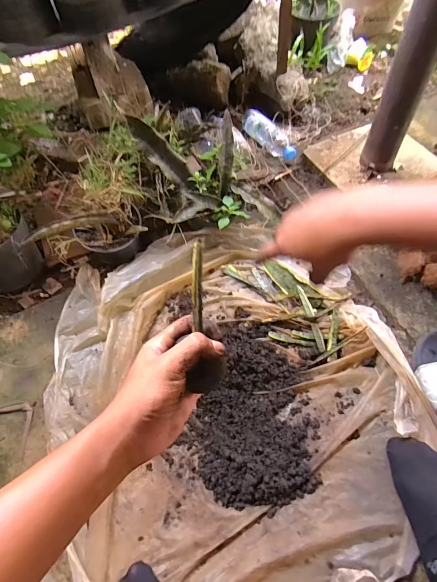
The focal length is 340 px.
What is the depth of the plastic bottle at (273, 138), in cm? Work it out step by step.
Edge pixels: (244, 115), (295, 158)
Actual size ≈ 19.7 cm
Size in pixels = √((295 − 244)² + (158 − 115)²) = 67 px
Distance = focal length × actual size ÷ size in pixels = 340 × 19.7 ÷ 67 = 100.0 cm
